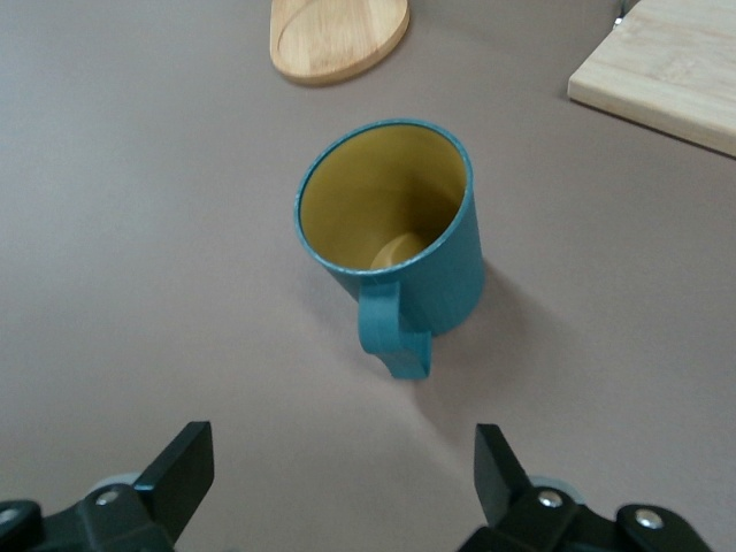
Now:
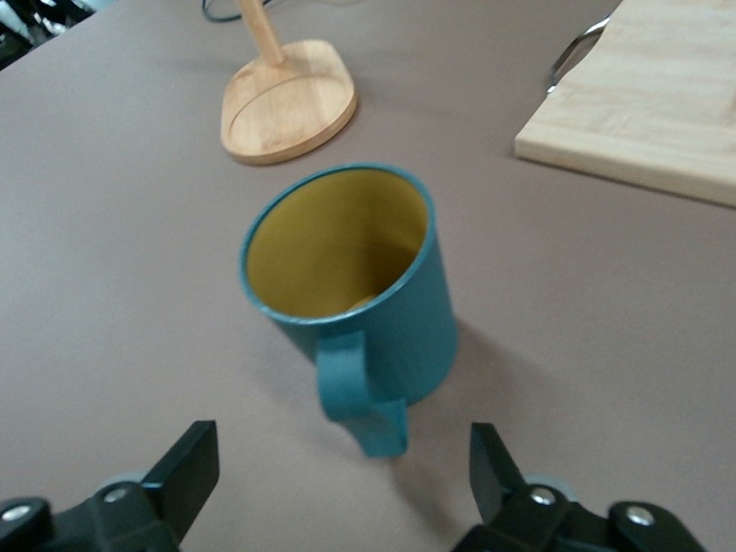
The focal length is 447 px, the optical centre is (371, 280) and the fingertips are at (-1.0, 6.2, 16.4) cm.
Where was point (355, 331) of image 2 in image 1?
[393, 282]
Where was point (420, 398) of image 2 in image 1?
[444, 331]
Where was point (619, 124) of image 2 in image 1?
[682, 71]
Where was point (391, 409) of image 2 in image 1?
[418, 341]
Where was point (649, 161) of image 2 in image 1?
[704, 118]
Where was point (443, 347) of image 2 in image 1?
[469, 293]
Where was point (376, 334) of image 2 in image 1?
[411, 283]
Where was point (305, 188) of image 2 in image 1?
[354, 140]
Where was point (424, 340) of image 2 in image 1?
[453, 288]
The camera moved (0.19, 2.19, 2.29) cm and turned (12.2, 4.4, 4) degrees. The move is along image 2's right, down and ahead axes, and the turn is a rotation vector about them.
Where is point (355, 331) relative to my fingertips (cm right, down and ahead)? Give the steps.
Match in image 1: (393, 282)
Lens distortion: small
Corrected for the turn = (393, 282) rotated by (-12.2, -4.4, -4) degrees = (362, 378)
Shift in y = 378 - 331 = 47 px
Pixels from centre = 378 - 280 = 98 px
Depth = (focal length * move down - pixels from centre * move ahead) / shift = (447 * 2.19 - 98 * 2.29) / 47 = (978.93 - 224.42) / 47 = 754.51 / 47 = 16.1 cm
Right of the camera = (x - centre x) * depth / focal length = (355 - 371) * 16.1 / 447 = -0.6 cm
Down from the camera = (y - centre y) * depth / focal length = (331 - 280) * 16.1 / 447 = 1.8 cm
From the fingertips = (right, down, depth) - fingertips = (-0.6, 1.8, 16.1) - (-1.0, 6.2, 16.4) = (0.4, -4.4, -0.3) cm
Between the fingers? no
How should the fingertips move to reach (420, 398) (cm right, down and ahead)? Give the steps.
Match in image 1: (444, 331)
Lens distortion: small
Corrected for the turn = (444, 331) rotated by (-12.2, -4.4, -4) degrees = (419, 426)
Shift in y = 426 - 398 = 28 px
Pixels from centre = 426 - 280 = 146 px
Depth = (focal length * move down - pixels from centre * move ahead) / shift = (447 * 2.19 - 146 * 2.29) / 28 = (978.93 - 334.34) / 28 = 644.59 / 28 = 23.0 cm
Right of the camera = (x - centre x) * depth / focal length = (420 - 371) * 23.0 / 447 = 2.5 cm
Down from the camera = (y - centre y) * depth / focal length = (398 - 280) * 23.0 / 447 = 6.1 cm
From the fingertips = (right, down, depth) - fingertips = (2.5, 6.1, 23.0) - (-1.0, 6.2, 16.4) = (3.5, -0.1, 6.6) cm
Between the fingers? no
